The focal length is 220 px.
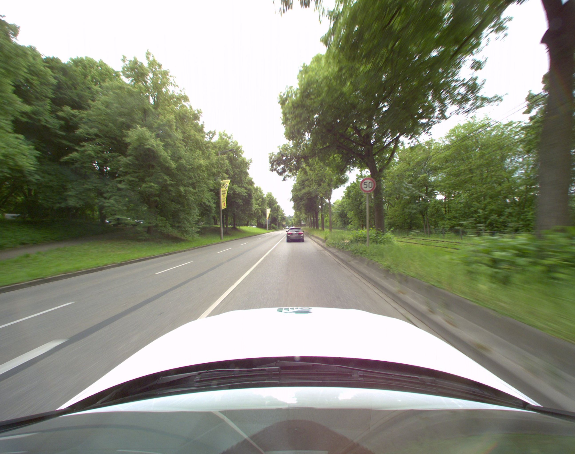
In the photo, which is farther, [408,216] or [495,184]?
[408,216]

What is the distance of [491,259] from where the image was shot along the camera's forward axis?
4.21m

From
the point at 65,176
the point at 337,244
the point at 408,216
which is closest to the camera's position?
the point at 337,244

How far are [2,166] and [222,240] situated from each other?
54.1 ft

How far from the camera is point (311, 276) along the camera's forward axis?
21.4 feet

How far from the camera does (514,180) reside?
17406 millimetres

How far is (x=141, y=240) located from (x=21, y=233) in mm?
6468

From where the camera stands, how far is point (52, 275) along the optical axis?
288 inches

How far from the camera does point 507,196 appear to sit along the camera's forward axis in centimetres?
1920

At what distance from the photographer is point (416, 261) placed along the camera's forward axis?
16.8 ft

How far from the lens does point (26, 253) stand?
1069cm

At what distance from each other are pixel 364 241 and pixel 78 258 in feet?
46.5

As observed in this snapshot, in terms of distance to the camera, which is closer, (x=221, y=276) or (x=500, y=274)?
(x=500, y=274)

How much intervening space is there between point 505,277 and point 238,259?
923 centimetres

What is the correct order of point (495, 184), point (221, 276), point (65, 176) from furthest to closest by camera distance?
point (495, 184) → point (65, 176) → point (221, 276)

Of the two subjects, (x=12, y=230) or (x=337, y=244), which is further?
(x=12, y=230)

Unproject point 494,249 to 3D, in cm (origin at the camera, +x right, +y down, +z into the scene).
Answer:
(404, 47, 427)

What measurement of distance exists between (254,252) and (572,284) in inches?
454

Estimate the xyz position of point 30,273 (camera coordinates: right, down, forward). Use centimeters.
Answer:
(-872, 158, 718)

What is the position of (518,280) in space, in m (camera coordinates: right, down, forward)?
(3.36, 0.80, 3.19)

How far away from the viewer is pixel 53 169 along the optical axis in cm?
1588

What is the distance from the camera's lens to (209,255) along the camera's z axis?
484 inches

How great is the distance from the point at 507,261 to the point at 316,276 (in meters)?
4.16
